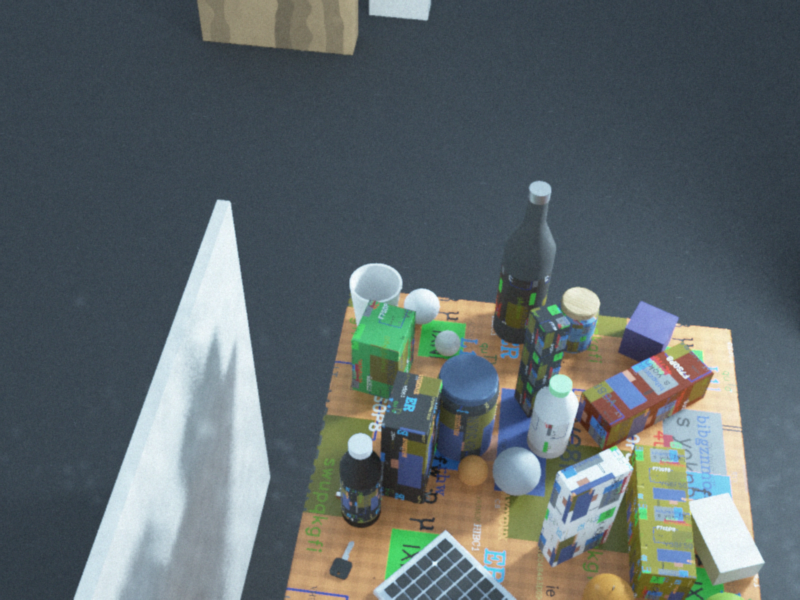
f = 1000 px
In this image, the depth of the ball at pixel (473, 470) is roughly 1.39 metres.
The estimated depth of the bottle at pixel (360, 483) from the camera is 1.28 metres.
Of the spot at (239, 95) and the key at pixel (342, 564), the shallower in depth is the key at pixel (342, 564).
The box at pixel (583, 505) sits 1.23 metres from the camera.
